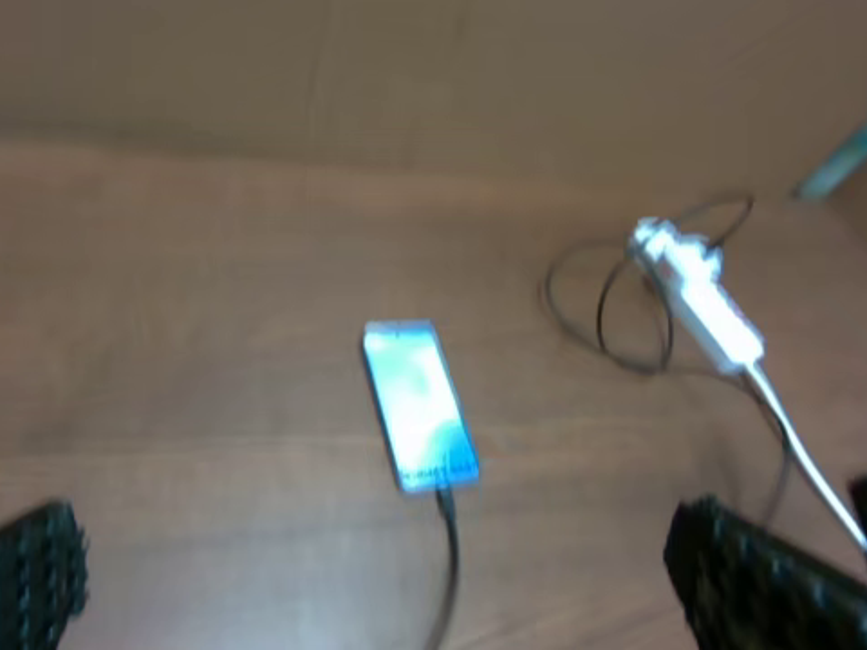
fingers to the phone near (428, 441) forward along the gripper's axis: 342 mm
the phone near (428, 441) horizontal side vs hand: Right
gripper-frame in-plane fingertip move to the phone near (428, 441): Right 56 mm, down 241 mm
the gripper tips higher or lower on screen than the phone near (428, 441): Lower
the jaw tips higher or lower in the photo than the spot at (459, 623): Higher
